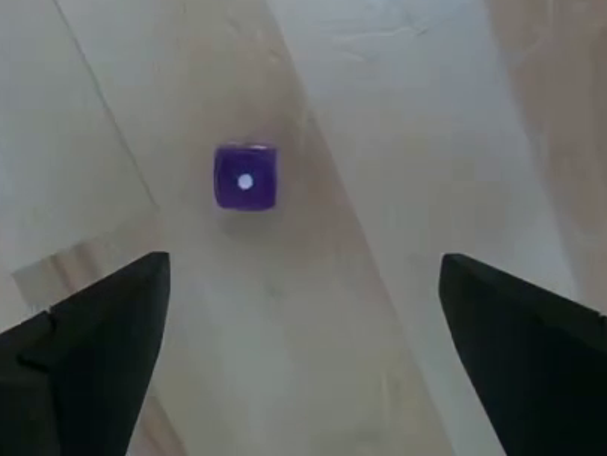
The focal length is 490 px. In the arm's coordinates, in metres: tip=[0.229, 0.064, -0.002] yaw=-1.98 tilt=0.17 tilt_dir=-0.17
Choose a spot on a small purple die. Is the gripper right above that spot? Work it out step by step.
Small purple die: pixel (244, 175)
Where the gripper would land: (305, 253)
Gap right in the picture ≈ -0.014 m
Gap up in the picture ≈ 0.022 m
Picture right, in the arm's axes = (cos(yaw), sin(yaw)) = (cos(-1.98), sin(-1.98)) = (-0.398, -0.917)
Picture up, in the arm's axes = (-sin(yaw), cos(yaw)) = (0.917, -0.398)
Move = gap right × picture right + gap up × picture up = -0.014 × (-0.398, -0.917) + 0.022 × (0.917, -0.398) = (0.026, 0.004) m
Goal = tip + move = (0.229, 0.064) + (0.026, 0.004) = (0.255, 0.068) m
Distance to move = √(0.026² + 0.004²) = 0.026 m
Lined up (within 0.02 m)? 0.026 ≥ 0.02, so no
